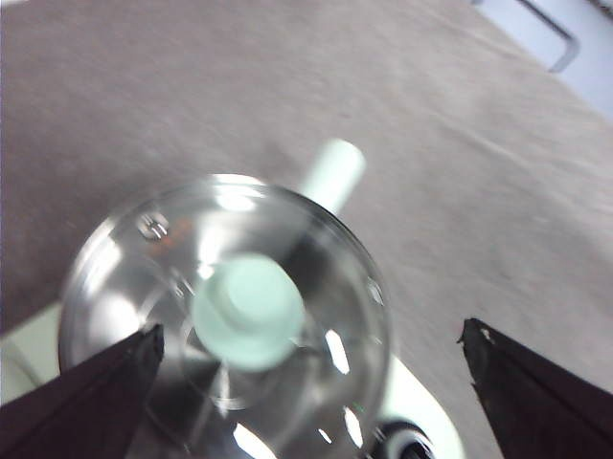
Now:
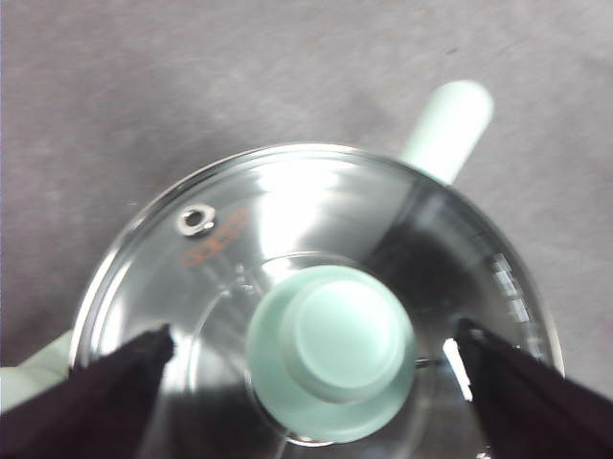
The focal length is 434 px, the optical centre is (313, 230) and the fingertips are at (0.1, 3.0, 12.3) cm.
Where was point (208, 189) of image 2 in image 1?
[162, 205]
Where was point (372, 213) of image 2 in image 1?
[277, 233]
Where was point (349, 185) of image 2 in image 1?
[263, 210]
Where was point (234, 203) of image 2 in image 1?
[182, 216]
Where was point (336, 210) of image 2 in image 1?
[252, 229]
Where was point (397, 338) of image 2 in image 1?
[291, 297]
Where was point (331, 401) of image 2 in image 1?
[249, 333]
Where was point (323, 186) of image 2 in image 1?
[244, 210]
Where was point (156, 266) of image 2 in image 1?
[124, 257]
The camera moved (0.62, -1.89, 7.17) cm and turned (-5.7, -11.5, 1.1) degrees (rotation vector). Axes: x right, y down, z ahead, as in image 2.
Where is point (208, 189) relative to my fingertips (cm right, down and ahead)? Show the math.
In image 1: (162, 205)
Lens distortion: small
Without the rotation = (162, 205) rotated by (5.7, 11.5, -1.1) degrees = (253, 165)
Parallax in x = 253 - 208 = 45 px
Pixels from centre = 253 - 313 = -60 px
Depth = (focal length × move right - pixels from centre × move ahead) / parallax = (434 × 0.62 - (-60) × 7.17) / 45 = (269.08 - (-430.2)) / 45 = 699.28 / 45 = 15.5 cm
Right of the camera = (x - centre x) × depth / focal length = (208 - 313) × 15.5 / 434 = -3.8 cm
Down from the camera = (y - centre y) × depth / focal length = (189 - 230) × 15.5 / 434 = -1.5 cm
From the fingertips = (right, down, depth) - fingertips = (-3.8, -1.5, 15.5) - (0.1, 3.0, 12.3) = (-3.9, -4.5, 3.2) cm
Between the fingers? no
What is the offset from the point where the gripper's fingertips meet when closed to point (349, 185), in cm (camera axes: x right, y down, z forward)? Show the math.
In image 1: (263, 210)
Lens distortion: small, but the parallax is too slight for a reliable depth
Estimated depth ≈ 17.5 cm
Right of the camera = (x - centre x) × depth / focal length = (349 - 313) × 17.5 / 434 = 1.5 cm
Down from the camera = (y - centre y) × depth / focal length = (185 - 230) × 17.5 / 434 = -1.8 cm
From the fingertips = (right, down, depth) - fingertips = (1.5, -1.8, 17.5) - (0.1, 3.0, 12.3) = (1.4, -4.8, 5.2) cm
Between the fingers? no
